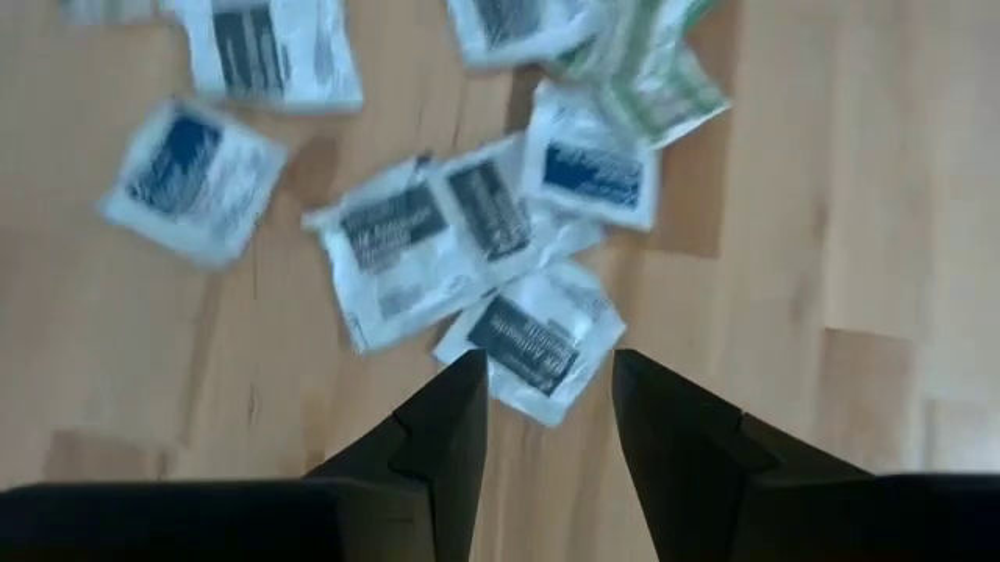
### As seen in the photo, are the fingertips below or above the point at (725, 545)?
above

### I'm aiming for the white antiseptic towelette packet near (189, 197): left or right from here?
left

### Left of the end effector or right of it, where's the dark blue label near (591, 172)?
right

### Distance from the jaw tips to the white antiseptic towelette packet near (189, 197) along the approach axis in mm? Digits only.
78

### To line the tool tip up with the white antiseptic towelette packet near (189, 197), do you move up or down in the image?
up

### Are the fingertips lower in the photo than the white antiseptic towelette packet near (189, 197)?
yes

